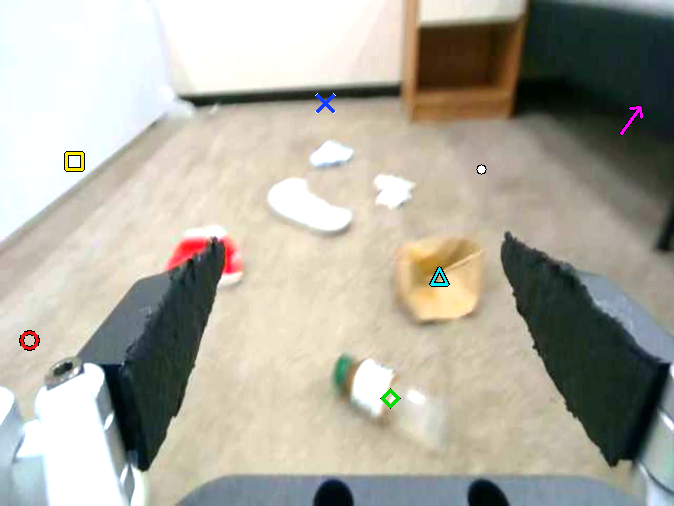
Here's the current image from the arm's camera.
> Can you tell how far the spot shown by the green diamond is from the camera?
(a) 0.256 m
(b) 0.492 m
b
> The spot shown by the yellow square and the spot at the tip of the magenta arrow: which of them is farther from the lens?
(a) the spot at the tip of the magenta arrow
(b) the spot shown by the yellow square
b
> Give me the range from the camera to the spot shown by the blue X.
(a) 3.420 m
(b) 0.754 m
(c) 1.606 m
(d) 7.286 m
c
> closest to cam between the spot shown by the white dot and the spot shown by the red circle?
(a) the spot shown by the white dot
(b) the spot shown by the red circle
b
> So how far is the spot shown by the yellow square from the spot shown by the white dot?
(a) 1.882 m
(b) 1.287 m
b
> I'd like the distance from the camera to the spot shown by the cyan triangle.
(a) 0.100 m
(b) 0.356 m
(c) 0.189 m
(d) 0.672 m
d
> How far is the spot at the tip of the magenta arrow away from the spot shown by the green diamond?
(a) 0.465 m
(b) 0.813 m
b
